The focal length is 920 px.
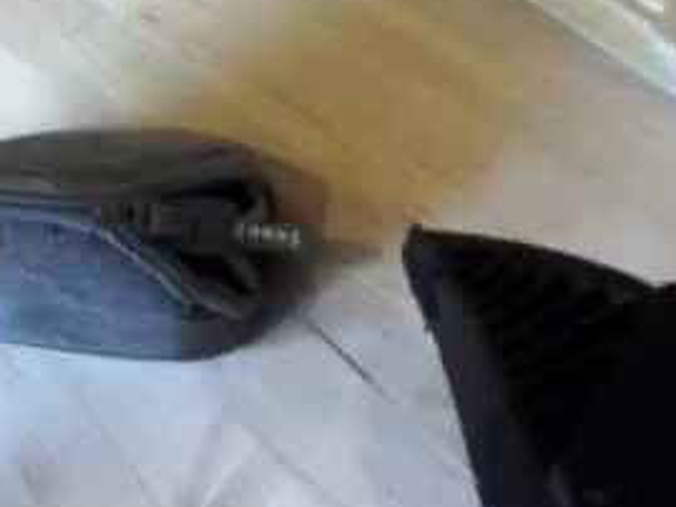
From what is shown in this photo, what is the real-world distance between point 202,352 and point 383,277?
6.9 cm

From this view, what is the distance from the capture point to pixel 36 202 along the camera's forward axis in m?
0.29

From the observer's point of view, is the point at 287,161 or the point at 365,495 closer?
the point at 365,495

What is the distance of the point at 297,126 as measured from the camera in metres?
0.35

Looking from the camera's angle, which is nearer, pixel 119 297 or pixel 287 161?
pixel 119 297

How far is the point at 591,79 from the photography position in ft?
0.98

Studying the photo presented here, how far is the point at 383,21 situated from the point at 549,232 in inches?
3.94

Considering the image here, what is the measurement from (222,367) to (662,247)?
15.6 cm

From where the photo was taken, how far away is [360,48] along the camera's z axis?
1.115ft

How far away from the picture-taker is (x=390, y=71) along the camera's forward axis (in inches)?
13.08

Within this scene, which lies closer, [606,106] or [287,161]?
[606,106]

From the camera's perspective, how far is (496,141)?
0.31m

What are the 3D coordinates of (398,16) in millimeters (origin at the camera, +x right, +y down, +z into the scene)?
(21, -86, 335)

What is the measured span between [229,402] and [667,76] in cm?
18.2

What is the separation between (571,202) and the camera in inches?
11.61

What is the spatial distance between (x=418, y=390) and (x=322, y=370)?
0.116 feet

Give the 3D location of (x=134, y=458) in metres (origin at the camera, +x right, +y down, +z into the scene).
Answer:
(-0.080, 0.080, 0.359)

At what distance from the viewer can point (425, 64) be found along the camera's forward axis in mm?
326

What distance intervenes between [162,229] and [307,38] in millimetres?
109

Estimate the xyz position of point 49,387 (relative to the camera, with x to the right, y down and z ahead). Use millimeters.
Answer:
(-125, 59, 389)

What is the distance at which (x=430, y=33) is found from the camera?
327 mm
